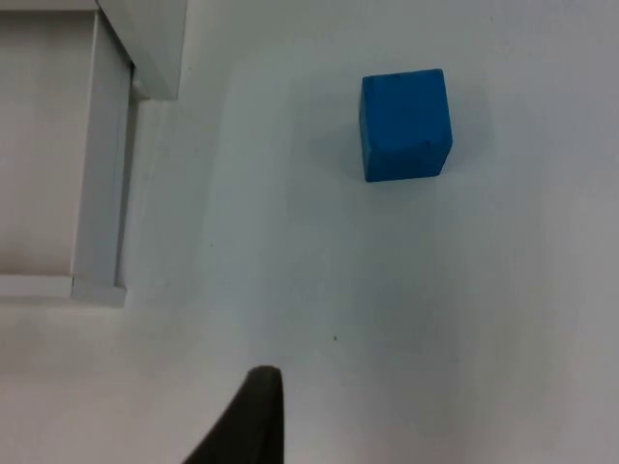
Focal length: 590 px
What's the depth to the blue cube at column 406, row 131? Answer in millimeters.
347 mm.
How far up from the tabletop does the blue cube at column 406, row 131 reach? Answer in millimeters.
50 mm.
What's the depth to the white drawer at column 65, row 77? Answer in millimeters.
423 mm.
